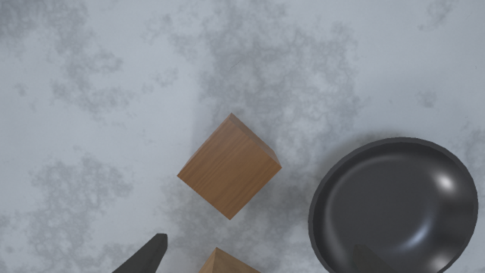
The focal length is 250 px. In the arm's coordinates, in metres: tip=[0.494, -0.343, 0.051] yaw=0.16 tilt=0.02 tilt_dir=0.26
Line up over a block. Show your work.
Block: at (230, 167)
Where the gripper would land: (254, 195)
Gap right in the image ≈ -0.016 m
Gap up in the image ≈ 0.030 m
Image right, in the arm's axes = (cos(yaw), sin(yaw)) = (cos(0.16), sin(0.16)) = (0.987, 0.159)
Image up, in the arm's axes = (-sin(yaw), cos(yaw)) = (-0.159, 0.987)
Move = gap right × image right + gap up × image up = -0.016 × (0.987, 0.159) + 0.030 × (-0.159, 0.987) = (-0.021, 0.027) m
New position = tip + move = (0.494, -0.343) + (-0.021, 0.027) = (0.473, -0.316) m
Distance to move = √((-0.021)² + 0.027²) = 0.034 m
Lined up already (within 0.02 m)? 0.034 ≥ 0.02, so no
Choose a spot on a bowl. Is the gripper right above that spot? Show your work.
Bowl: at (395, 207)
Where the gripper would land: (254, 195)
Gap right in the image ≈ 0.095 m
Gap up in the image ≈ -0.003 m
Image right, in the arm's axes = (cos(yaw), sin(yaw)) = (cos(0.16), sin(0.16)) = (0.987, 0.159)
Image up, in the arm's axes = (-sin(yaw), cos(yaw)) = (-0.159, 0.987)
Move = gap right × image right + gap up × image up = 0.095 × (0.987, 0.159) + (-0.003) × (-0.159, 0.987) = (0.094, 0.012) m
New position = tip + move = (0.494, -0.343) + (0.094, 0.012) = (0.588, -0.331) m
Distance to move = √(0.094² + 0.012²) = 0.095 m
Lined up (within 0.02 m)? 0.095 ≥ 0.02, so no
